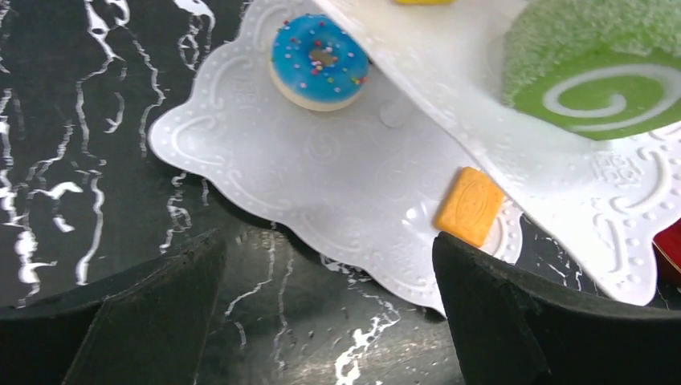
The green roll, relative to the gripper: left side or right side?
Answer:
I'd say right.
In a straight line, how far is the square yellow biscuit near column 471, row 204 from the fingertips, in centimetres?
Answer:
The gap is 14.6 centimetres.
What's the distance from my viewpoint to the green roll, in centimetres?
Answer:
Somewhere near 10.4 centimetres.
